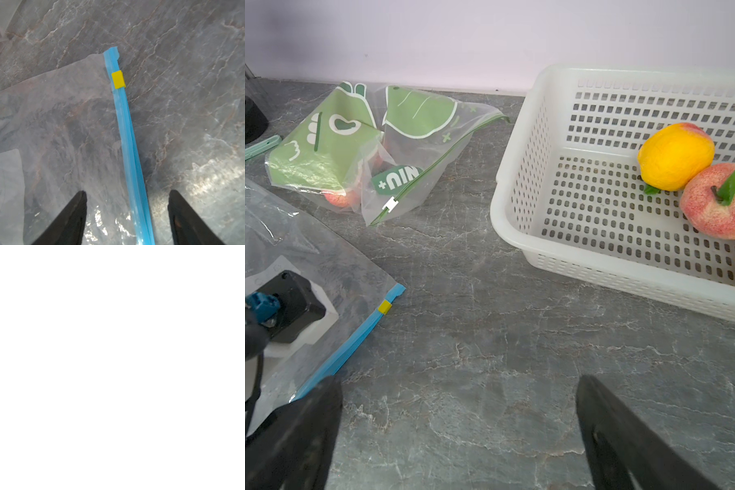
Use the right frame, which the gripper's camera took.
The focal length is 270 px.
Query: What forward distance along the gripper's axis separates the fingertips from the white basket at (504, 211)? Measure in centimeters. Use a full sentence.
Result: The gripper's remaining advance to be level with the white basket at (504, 211) is 16.9 cm.
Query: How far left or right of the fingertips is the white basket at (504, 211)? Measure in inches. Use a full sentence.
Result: With respect to the gripper tips, the lateral displacement of the white basket at (504, 211) is 1.6 in right.
